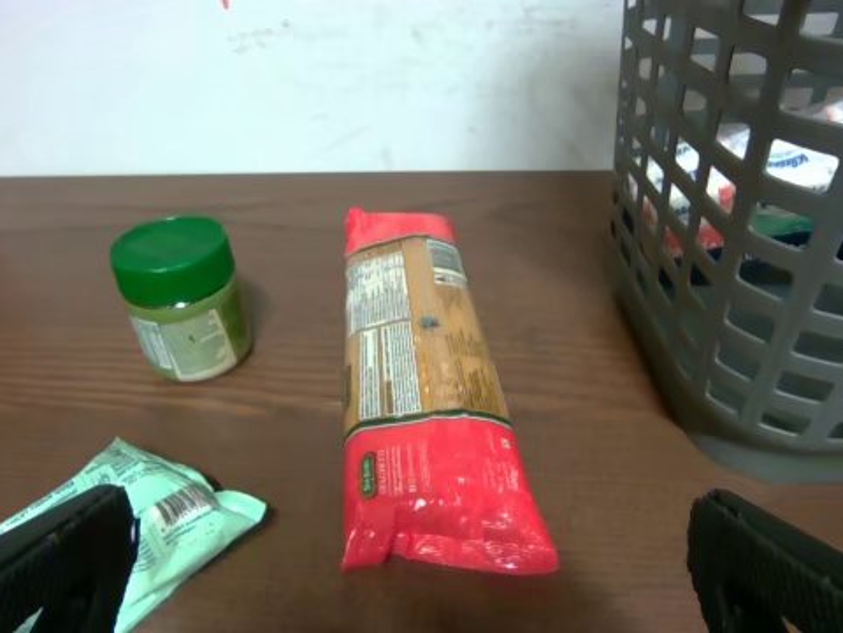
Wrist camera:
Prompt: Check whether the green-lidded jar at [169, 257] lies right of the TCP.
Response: No.

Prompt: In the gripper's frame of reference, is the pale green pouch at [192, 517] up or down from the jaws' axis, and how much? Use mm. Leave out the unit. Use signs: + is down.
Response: 110

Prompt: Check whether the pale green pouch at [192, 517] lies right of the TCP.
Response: No.

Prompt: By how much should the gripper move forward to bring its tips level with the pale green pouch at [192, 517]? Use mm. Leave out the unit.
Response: 108

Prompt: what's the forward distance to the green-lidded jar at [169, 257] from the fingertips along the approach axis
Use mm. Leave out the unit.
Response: 228

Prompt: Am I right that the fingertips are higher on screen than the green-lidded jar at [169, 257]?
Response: No.

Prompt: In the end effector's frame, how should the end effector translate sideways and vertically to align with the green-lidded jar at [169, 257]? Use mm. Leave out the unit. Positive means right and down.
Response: -134, 37

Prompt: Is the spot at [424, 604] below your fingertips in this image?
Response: Yes.

